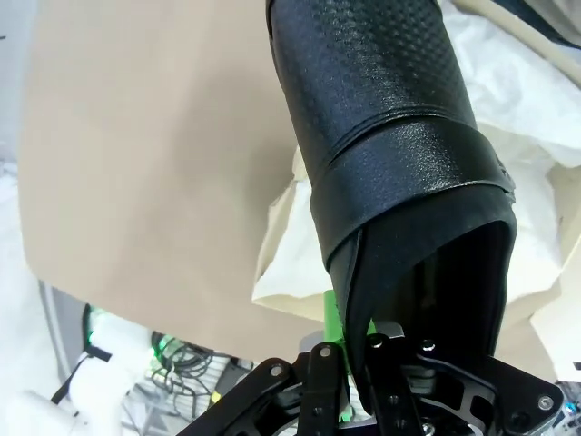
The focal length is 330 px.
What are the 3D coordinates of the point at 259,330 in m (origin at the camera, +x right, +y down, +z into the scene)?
(-0.053, 0.170, 0.504)

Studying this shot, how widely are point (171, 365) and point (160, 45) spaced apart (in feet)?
2.090

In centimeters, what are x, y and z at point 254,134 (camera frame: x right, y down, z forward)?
(-4.4, -10.3, 37.3)

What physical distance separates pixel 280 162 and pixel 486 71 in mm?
247

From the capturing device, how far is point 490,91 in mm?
238

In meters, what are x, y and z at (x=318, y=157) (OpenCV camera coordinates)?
(0.008, -0.022, 0.106)

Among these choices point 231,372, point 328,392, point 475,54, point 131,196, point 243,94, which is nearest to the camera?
point 328,392

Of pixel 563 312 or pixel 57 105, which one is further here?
pixel 563 312

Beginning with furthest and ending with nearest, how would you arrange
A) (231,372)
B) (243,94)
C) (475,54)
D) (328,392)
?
(231,372), (243,94), (475,54), (328,392)

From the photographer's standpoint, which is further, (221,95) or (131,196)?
(131,196)

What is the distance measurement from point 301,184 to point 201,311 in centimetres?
31.7

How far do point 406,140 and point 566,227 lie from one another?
33.6 centimetres

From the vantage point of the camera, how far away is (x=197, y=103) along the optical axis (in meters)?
0.360

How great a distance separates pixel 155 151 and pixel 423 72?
36.7cm

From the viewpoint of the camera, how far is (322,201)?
10.4cm

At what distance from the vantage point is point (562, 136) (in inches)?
9.62

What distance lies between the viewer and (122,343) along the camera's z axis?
0.600 m

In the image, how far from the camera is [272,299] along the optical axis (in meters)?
0.434

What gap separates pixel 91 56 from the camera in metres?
0.332

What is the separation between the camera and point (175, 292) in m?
0.482

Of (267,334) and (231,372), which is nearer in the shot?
(267,334)

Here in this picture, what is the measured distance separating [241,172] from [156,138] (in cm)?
11.8

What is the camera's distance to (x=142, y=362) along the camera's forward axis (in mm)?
629
